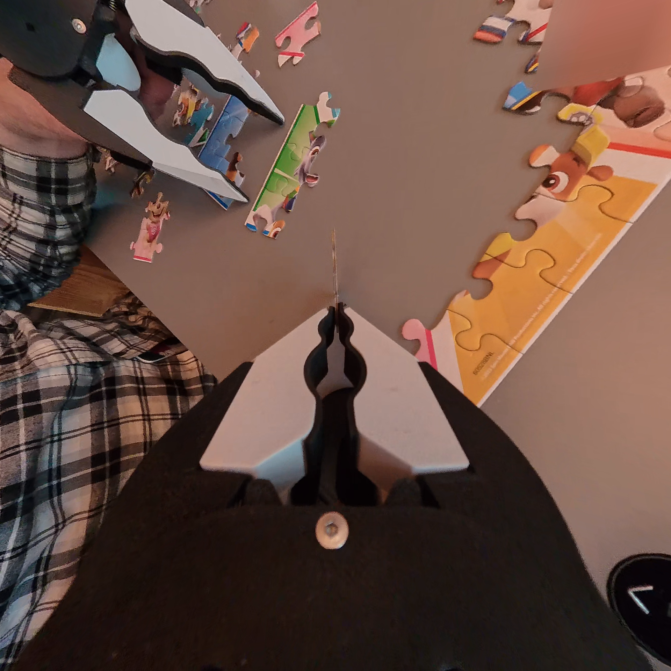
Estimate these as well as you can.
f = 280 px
(1) Looking at this photo, what's the depth of point (174, 25)? A rough figure will do.
Solution: 17cm.
(2) Looking at this photo, what's the depth of point (399, 305)? A rough figure will do.
Solution: 16cm.
(3) Looking at this photo, what's the depth of point (7, 182)? A rough figure will do.
Solution: 26cm.
